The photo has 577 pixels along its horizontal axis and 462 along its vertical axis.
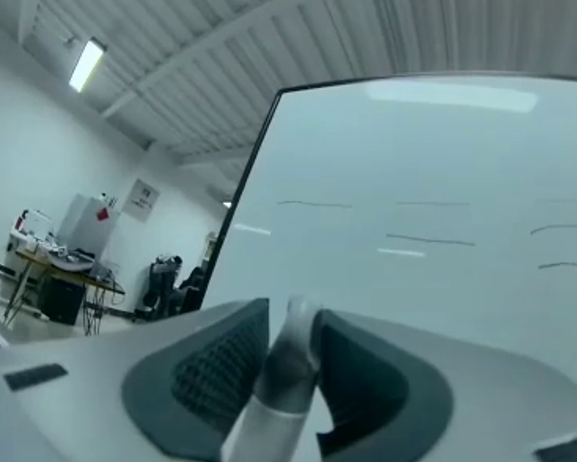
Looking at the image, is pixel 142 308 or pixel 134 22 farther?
pixel 142 308

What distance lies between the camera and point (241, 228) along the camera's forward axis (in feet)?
1.599

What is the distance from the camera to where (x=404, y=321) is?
1.023ft

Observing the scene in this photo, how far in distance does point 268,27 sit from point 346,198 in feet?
6.144

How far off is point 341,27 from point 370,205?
171.6 cm

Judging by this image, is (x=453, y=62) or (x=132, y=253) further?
(x=132, y=253)

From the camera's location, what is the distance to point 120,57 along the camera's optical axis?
6.392 feet

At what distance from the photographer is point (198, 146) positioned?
3643 millimetres

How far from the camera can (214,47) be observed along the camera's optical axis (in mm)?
1719

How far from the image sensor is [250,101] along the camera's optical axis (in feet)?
7.735

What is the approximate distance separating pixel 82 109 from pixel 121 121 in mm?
691

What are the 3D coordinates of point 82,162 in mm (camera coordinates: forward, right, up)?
(2892, -3209, 908)

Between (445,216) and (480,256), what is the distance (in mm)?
81

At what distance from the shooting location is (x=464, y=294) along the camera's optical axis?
0.946 ft

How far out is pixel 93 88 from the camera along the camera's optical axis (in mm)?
2583

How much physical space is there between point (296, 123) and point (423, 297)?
0.460 m

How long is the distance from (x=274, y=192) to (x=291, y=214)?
0.070 meters

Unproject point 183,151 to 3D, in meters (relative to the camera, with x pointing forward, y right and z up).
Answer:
(3.914, -1.931, 1.384)

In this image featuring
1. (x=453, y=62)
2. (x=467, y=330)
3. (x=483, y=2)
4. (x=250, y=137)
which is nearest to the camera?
(x=467, y=330)

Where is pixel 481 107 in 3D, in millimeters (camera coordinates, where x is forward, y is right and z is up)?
(353, 397, 233)

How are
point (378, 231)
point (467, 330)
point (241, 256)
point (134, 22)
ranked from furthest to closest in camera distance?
point (134, 22)
point (241, 256)
point (378, 231)
point (467, 330)

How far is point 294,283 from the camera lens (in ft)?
1.313

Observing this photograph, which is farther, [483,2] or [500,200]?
[483,2]
